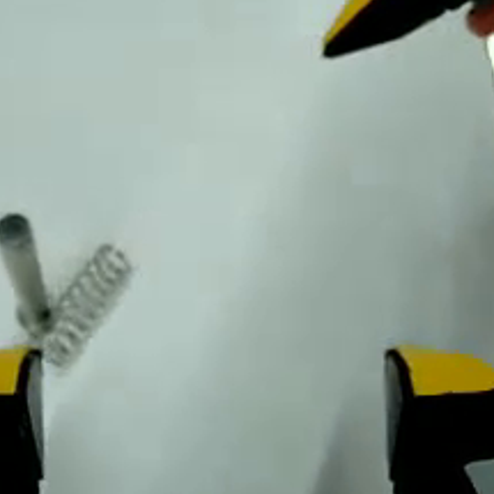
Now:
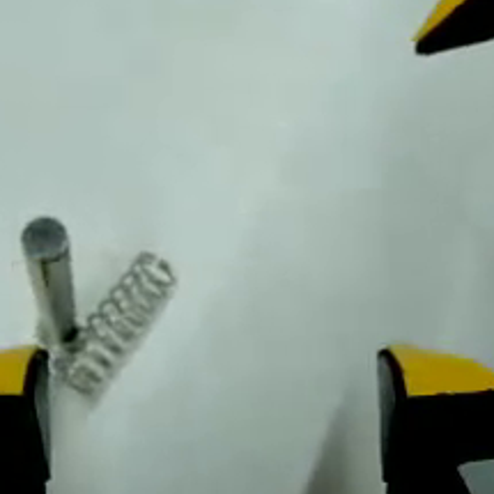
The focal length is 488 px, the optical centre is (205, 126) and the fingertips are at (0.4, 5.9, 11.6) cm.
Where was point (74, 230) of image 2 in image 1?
[39, 227]
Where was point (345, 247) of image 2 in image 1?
[294, 241]
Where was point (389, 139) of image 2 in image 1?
[338, 139]
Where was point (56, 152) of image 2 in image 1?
[29, 163]
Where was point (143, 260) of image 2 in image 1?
[103, 251]
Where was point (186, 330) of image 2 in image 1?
[151, 314]
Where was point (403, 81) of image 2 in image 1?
[354, 84]
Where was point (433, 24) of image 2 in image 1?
[339, 27]
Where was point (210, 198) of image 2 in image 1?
[166, 198]
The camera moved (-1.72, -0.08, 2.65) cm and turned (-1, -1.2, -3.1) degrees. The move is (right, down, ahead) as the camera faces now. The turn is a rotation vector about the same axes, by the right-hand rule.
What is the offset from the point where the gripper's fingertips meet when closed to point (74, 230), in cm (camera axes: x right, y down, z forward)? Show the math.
Match in image 1: (39, 227)
Lens distortion: too large to triangulate
Depth ≈ 17.5 cm
Right of the camera ≈ -4.9 cm
Down from the camera ≈ 3.9 cm
From the fingertips = (right, down, depth) - fingertips = (-4.9, 3.9, 17.5) - (0.4, 5.9, 11.6) = (-5.3, -2.0, 5.9) cm
Between the fingers? no
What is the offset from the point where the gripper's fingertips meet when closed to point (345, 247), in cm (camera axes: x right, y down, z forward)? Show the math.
Match in image 1: (294, 241)
Lens distortion: too large to triangulate
Depth ≈ 19.1 cm
Right of the camera ≈ 5.8 cm
Down from the camera ≈ 5.0 cm
From the fingertips = (right, down, depth) - fingertips = (5.8, 5.0, 19.1) - (0.4, 5.9, 11.6) = (5.4, -0.9, 7.5) cm
Between the fingers? no
